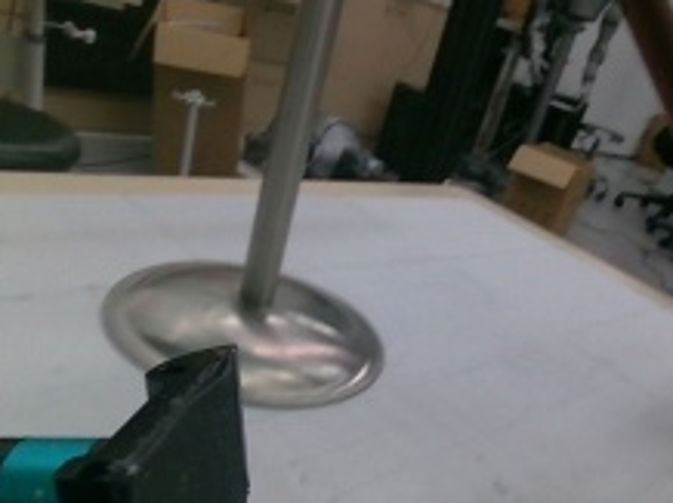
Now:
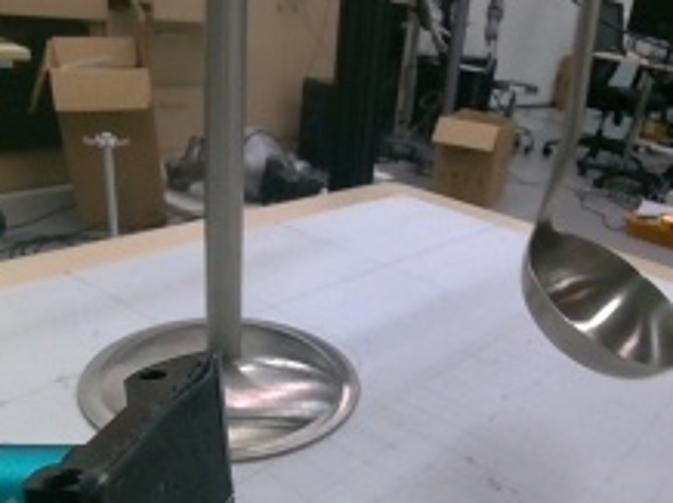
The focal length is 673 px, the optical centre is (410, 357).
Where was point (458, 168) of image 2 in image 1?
[528, 198]
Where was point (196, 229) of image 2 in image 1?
[255, 184]
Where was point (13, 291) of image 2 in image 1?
[68, 199]
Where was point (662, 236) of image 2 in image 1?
out of view
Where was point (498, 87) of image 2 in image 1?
[584, 130]
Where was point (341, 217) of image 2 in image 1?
[404, 205]
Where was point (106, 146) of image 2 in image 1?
[193, 104]
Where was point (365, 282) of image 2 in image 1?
[413, 269]
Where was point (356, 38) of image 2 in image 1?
[456, 47]
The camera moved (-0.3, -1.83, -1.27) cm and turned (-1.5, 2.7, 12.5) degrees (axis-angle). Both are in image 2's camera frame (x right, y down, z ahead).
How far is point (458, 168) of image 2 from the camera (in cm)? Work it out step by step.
Match in image 1: (528, 198)
Lens distortion: small
Without the rotation = (528, 198) rotated by (1.5, -2.7, -12.5) degrees = (457, 162)
Shift in y = 162 - 168 = -6 px, too small to triangulate
Depth ~ 294.8 cm
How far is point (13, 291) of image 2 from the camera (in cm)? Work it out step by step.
Match in image 1: (68, 199)
Lens distortion: small
Without the rotation = (68, 199) rotated by (1.5, -2.7, -12.5) degrees = (-4, 260)
Shift in y = 260 - 291 = -31 px
Pixels from centre = 260 - 357 = -97 px
Depth = (focal length * move down - pixels from centre * move ahead) / shift = (673 * (-1.83) - (-97) * (-1.27)) / (-31) = (-1231.59 - 123.19) / (-31) = -1354.78 / (-31) = 43.7 cm
